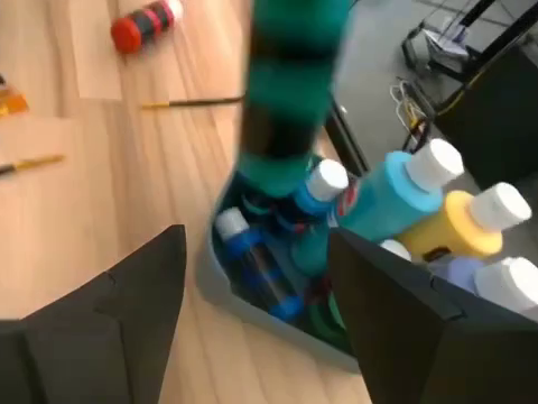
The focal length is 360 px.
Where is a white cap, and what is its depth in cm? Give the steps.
Pixel: (435, 166)
Edge pixels: (415, 182), (455, 149)
Span in pixels = √((455 − 415)² + (182 − 149)²) = 52 px
Actual span ≈ 3.4 cm
Distance from the camera = focal length × actual span ÷ span in pixels = 360 × 3.4 ÷ 52 = 23.5 cm
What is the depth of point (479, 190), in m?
2.09
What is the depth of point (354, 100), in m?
2.09
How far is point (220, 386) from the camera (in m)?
0.27
